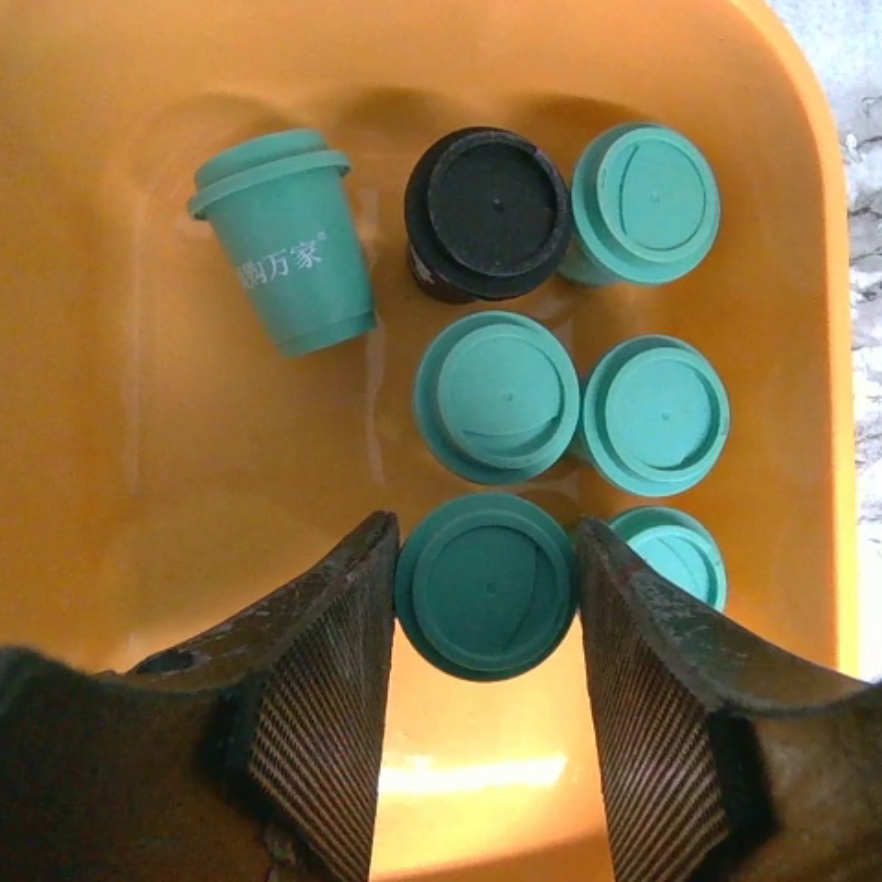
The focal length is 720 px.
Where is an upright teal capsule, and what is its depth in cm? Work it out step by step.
Position in the image: (484, 588)
Endpoints: (486, 493), (486, 680)
Apparent size = 680 − 493 = 187 px
Real size ≈ 3.6 cm
Distance = focal length × real size / apparent size = 720 × 3.6 / 187 = 13.9 cm
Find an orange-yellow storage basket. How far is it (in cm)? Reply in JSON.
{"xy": [76, 368], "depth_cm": 15.2}
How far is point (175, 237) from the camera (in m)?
0.168
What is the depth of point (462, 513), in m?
0.139
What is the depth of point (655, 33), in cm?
15.1
